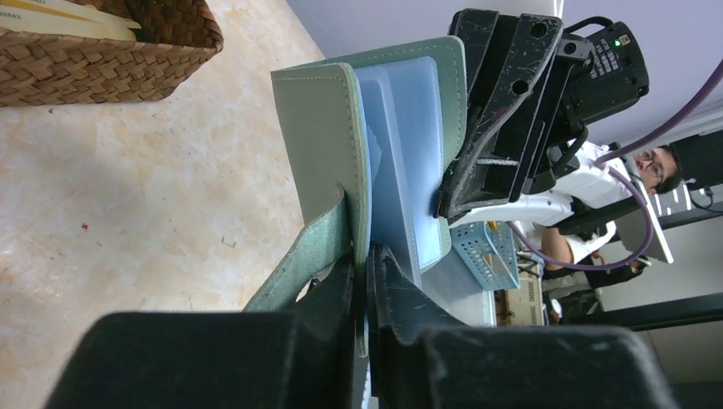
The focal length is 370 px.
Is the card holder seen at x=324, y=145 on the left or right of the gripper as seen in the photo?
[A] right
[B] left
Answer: [B]
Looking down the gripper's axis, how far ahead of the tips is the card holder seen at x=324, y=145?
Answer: 2cm
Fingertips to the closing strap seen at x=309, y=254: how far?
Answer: 4cm
